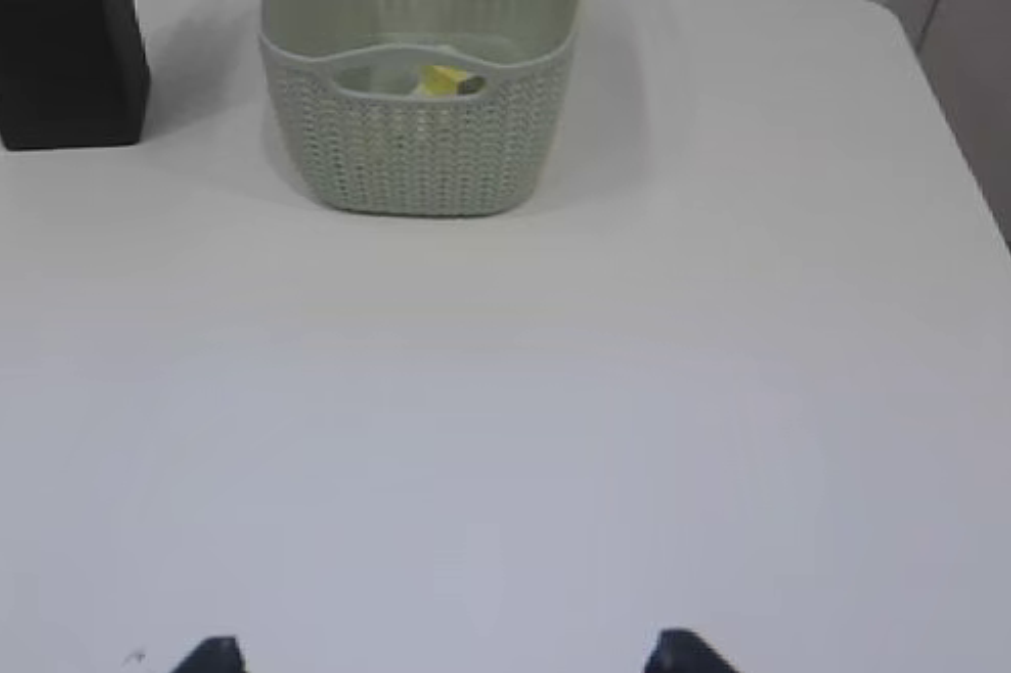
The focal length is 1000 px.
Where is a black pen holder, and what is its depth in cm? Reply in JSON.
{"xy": [54, 70], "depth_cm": 52.6}
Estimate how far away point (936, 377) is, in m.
0.452
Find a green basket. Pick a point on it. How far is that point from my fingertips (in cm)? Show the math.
Where the fingertips would meet: at (440, 662), depth ≈ 12.1 cm
Green basket: at (420, 113), depth ≈ 46.4 cm
Forward = object depth - fingertip depth = 46.4 - 12.1 = 34.3 cm
Right of the fingertips ≈ -1.3 cm
Down from the fingertips ≈ -18.2 cm
Distance = √(forward² + right² + down²) = √(34.3² + (-1.3)² + (-18.2)²) = 38.9 cm
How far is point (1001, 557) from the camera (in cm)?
39.4
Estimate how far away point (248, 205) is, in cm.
52.9
